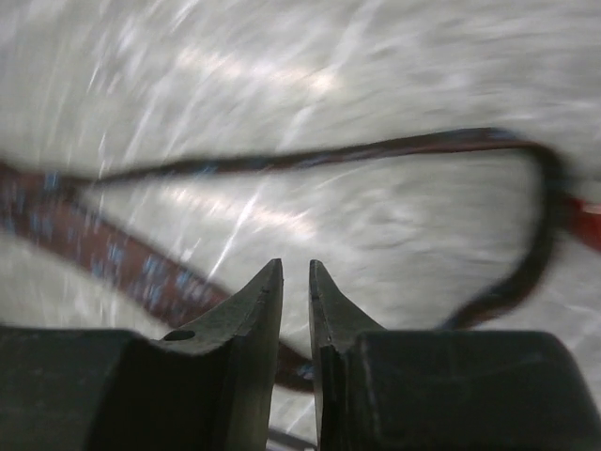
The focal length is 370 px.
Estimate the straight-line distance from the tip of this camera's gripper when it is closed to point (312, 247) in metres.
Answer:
0.118

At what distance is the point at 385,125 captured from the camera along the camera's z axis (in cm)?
23.5

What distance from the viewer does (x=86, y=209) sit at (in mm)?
315

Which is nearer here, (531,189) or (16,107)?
(531,189)

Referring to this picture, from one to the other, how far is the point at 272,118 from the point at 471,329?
198 millimetres

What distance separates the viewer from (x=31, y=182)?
1.009 feet

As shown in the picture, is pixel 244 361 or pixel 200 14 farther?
pixel 200 14

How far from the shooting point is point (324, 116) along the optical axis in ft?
0.799

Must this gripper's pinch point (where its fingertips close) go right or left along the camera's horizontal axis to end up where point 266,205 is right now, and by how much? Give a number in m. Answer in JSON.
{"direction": "left", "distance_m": 0.025}

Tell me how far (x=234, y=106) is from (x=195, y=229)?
9.9 centimetres

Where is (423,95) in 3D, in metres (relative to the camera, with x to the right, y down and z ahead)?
(0.071, -0.079, 0.225)

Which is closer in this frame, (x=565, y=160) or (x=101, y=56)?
(x=565, y=160)

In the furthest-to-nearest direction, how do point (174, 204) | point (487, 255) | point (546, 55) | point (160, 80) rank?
point (174, 204)
point (160, 80)
point (487, 255)
point (546, 55)

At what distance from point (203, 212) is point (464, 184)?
0.187 m

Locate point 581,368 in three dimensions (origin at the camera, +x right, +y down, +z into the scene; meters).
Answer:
(0.179, 0.095, 0.238)

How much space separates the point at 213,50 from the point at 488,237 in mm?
222

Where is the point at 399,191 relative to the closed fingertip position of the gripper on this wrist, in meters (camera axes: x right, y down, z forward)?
(0.066, -0.040, 0.093)

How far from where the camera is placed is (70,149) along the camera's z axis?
30.4 centimetres

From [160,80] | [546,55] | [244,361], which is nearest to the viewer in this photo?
[244,361]

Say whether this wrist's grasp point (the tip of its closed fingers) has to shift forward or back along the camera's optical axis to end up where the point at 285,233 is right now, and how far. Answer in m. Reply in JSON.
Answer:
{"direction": "forward", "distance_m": 0.121}

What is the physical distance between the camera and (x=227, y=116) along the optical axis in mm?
261

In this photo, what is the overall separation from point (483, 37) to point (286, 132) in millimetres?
131

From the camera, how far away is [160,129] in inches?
10.94

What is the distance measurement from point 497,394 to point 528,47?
0.235 meters

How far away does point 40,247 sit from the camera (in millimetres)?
328

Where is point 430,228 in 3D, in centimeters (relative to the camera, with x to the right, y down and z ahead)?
(8.1, 0.3, 24.2)

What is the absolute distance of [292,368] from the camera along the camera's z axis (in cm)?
27.8
